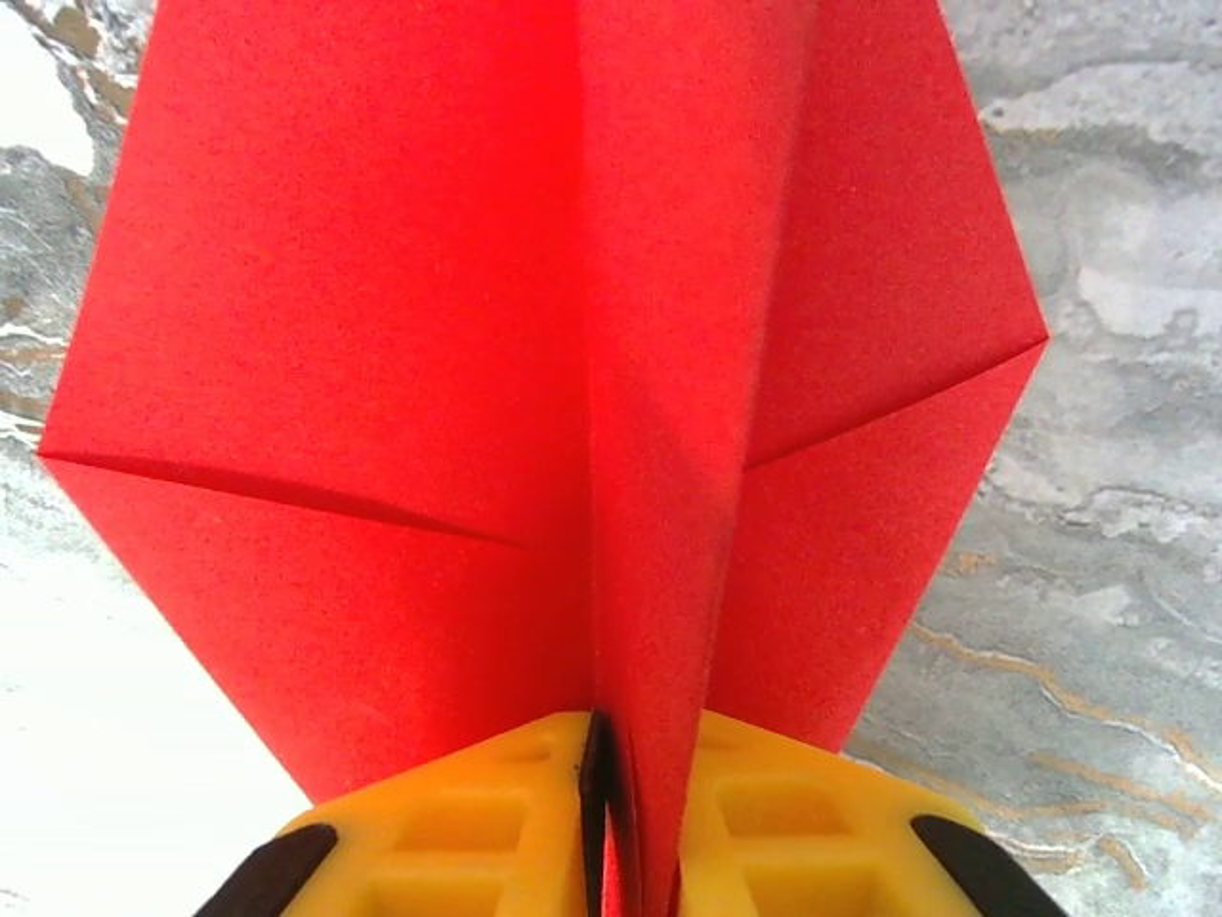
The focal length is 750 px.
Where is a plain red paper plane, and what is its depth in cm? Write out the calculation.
Position in the image: (382, 344)
Endpoints: (93, 271), (965, 505)
Span in pixels = √((965 - 93)² + (505 - 271)²) = 903 px
Actual span ≈ 9.2 cm
Depth = focal length · actual span / span in pixels = 750 · 9.2 / 903 = 7.6 cm
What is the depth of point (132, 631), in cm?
9.9
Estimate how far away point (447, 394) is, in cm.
7.9
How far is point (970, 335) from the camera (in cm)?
7.8
